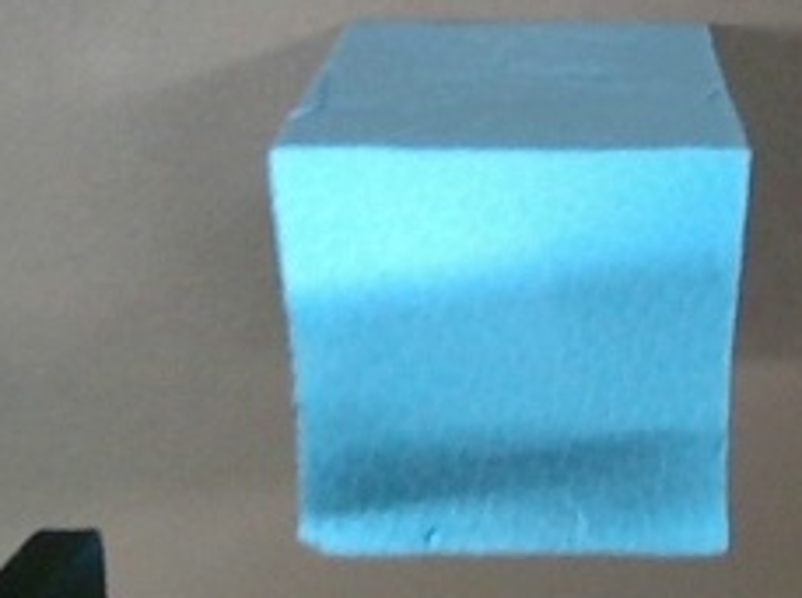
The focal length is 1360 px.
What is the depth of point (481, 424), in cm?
17.8
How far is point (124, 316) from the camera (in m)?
0.238
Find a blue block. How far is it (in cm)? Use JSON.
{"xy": [506, 201], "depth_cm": 16.8}
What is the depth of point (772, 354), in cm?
24.2
